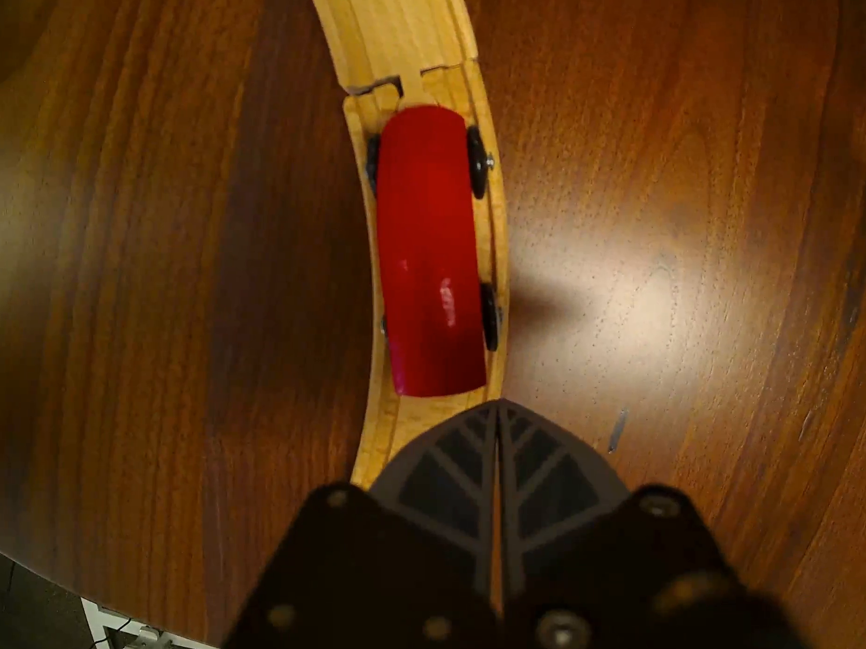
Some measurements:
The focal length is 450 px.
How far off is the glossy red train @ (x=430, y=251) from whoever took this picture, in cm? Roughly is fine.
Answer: Around 11 centimeters
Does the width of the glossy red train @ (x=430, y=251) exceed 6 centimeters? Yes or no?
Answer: No
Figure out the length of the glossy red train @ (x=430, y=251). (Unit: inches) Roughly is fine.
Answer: Around 3 inches
